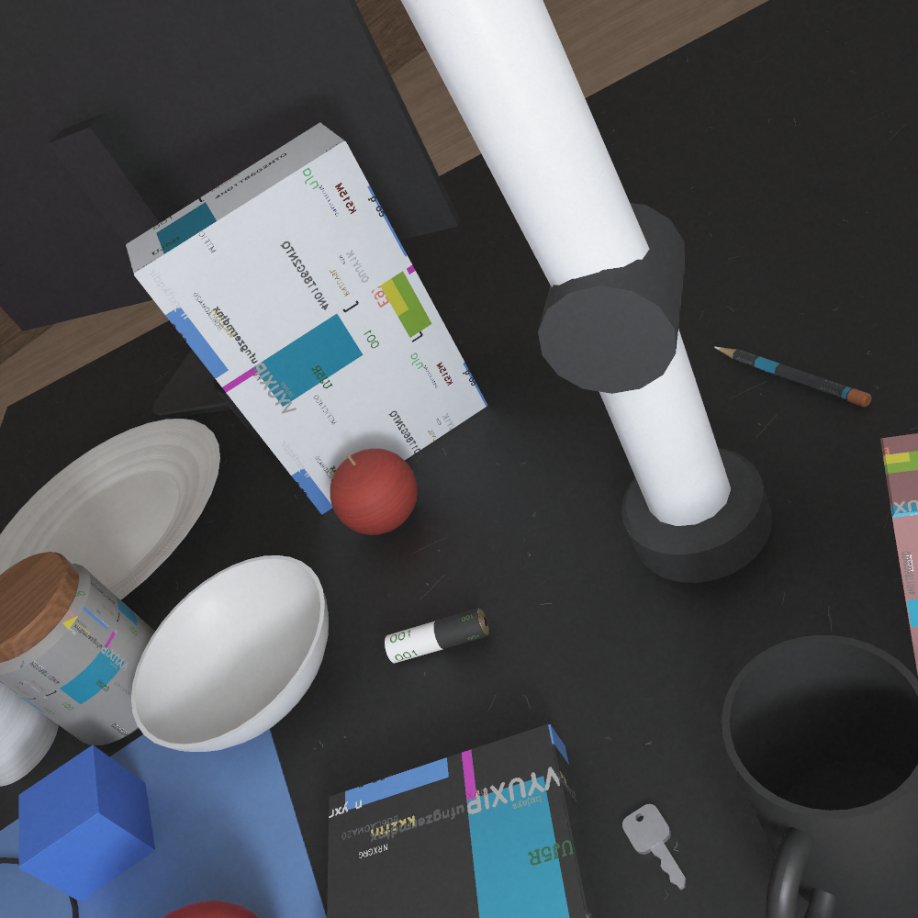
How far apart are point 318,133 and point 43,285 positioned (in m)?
0.496

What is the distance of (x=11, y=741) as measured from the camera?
24.86 inches

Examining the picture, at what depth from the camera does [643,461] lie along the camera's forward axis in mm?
481

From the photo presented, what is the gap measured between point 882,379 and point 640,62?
7.650 feet

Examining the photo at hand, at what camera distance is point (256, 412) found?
0.646m

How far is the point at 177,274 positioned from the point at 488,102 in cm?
29.9

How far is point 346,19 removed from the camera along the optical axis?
2.108 ft

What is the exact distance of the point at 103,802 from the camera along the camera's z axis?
0.525 metres

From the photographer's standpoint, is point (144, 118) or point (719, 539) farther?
point (144, 118)

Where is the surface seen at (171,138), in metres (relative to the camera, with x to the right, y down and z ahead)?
(-0.248, -0.276, 0.765)

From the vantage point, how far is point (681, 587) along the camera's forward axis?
52.3 cm

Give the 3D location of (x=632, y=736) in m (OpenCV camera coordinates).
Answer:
(0.092, 0.147, 0.470)

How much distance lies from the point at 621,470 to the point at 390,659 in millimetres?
201

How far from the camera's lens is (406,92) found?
129.98 inches

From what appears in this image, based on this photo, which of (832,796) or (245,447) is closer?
(832,796)

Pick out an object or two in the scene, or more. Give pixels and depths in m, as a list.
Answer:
- pencil (800, 376): 0.590 m
- jar (70, 647): 0.574 m

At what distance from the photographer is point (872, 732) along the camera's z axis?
38.6 centimetres

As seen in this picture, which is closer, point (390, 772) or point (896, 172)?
point (390, 772)
